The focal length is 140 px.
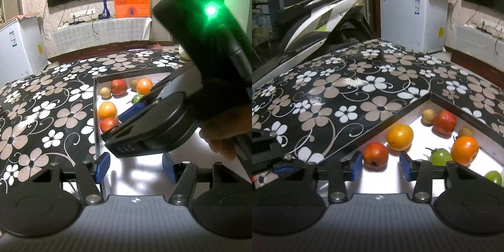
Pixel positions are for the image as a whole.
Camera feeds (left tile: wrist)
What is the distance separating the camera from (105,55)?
49.2 cm

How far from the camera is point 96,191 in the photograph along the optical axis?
0.069 metres

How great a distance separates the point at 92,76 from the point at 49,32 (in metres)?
1.951

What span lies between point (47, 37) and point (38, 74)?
1746 millimetres

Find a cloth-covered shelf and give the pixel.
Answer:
(102,31)

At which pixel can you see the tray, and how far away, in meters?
(96,116), 0.212 meters

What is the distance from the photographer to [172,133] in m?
0.076

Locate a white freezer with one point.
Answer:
(10,54)

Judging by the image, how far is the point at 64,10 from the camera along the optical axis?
1.366 m

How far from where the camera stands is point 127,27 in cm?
138.3

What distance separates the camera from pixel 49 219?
0.142 feet

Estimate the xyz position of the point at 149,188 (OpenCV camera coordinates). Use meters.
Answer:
(0.028, 0.076, 0.162)

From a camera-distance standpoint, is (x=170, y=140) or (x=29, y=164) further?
(x=29, y=164)

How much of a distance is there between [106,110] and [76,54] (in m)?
1.680

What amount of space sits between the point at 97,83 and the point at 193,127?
252 millimetres

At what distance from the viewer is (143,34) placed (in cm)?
146.7

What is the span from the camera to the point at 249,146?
8.3 centimetres

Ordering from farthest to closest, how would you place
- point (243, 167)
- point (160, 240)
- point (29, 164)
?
point (29, 164)
point (243, 167)
point (160, 240)

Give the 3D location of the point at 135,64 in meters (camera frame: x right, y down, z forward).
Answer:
(0.028, -0.185, 0.412)

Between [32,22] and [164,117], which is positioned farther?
[32,22]
